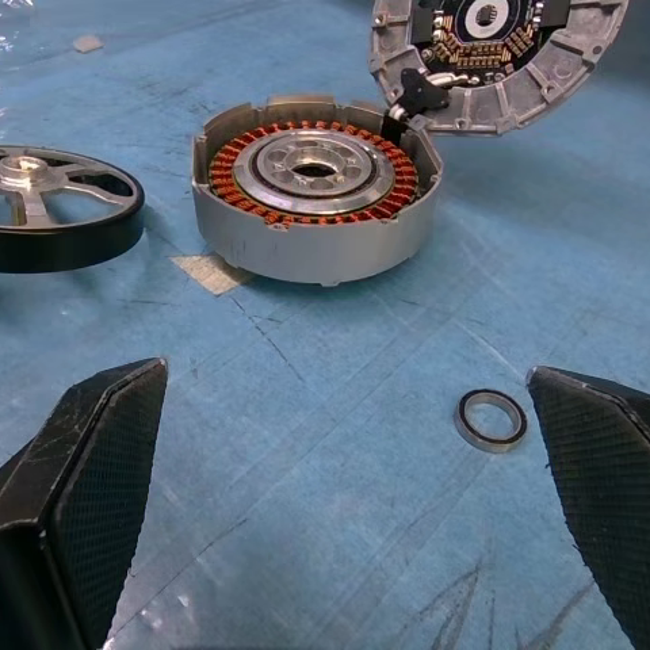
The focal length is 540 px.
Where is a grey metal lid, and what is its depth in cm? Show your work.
Position in the image: (508, 60)
Edge pixels: (370, 67), (593, 67)
Span in pixels = 593 - 370 = 223 px
Actual span ≈ 8.2 cm
Depth = focal length * actual span / span in pixels = 540 * 8.2 / 223 = 19.9 cm
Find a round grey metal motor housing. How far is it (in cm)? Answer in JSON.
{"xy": [312, 253], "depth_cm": 17.4}
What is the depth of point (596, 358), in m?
0.176
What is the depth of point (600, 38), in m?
0.178
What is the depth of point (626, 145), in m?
0.272
